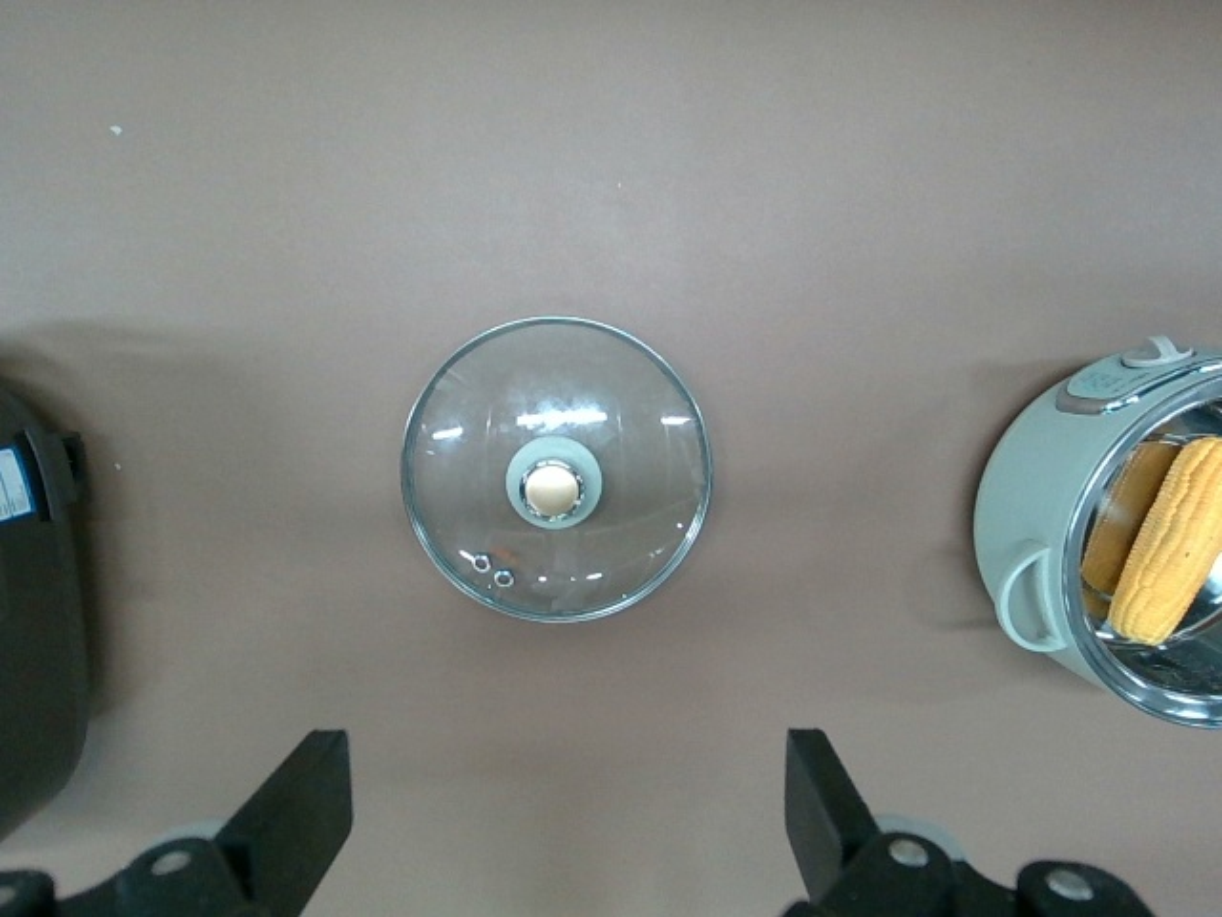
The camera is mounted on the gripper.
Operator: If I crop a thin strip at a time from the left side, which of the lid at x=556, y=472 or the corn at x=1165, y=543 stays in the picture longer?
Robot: the corn
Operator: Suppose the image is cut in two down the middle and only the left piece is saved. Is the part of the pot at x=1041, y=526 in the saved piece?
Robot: no
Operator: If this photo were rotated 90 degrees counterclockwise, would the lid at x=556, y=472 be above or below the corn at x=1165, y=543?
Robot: below
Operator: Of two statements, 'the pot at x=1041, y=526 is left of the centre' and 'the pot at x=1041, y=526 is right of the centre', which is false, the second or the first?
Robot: the first
